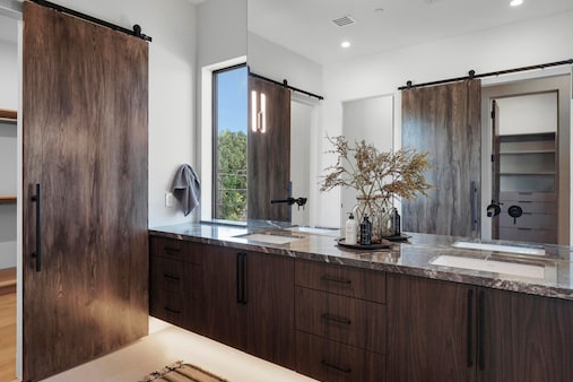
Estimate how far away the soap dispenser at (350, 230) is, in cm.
217.2
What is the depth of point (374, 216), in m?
2.252
